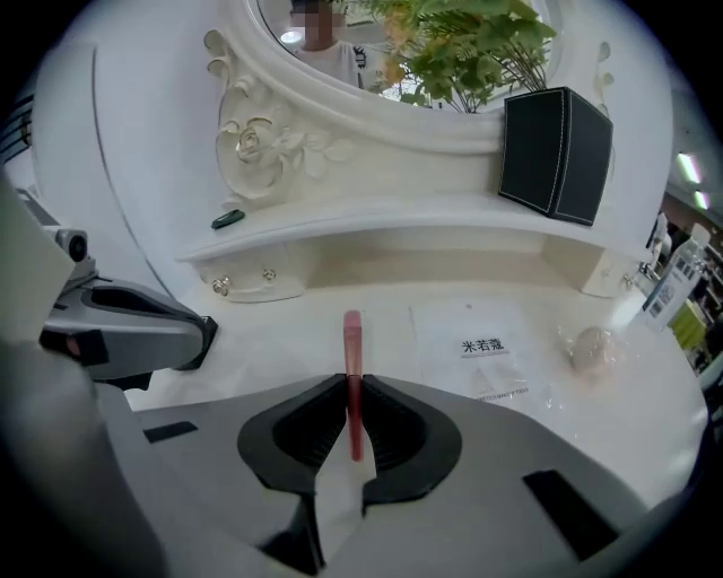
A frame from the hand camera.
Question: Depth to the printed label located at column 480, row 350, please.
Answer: Around 11.7 centimeters

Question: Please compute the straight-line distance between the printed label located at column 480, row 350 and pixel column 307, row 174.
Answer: Around 27.9 centimeters

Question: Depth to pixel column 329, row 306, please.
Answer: Around 18.2 centimeters

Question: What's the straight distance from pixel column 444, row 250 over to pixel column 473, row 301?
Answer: Around 11.0 centimeters

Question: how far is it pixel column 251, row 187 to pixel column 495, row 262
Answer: Around 37.8 centimeters

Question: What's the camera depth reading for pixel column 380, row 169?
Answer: Around 18.7 centimeters

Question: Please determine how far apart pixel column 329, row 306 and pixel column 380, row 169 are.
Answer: Around 17.9 centimeters

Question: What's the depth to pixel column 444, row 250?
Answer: Around 23.8 centimeters

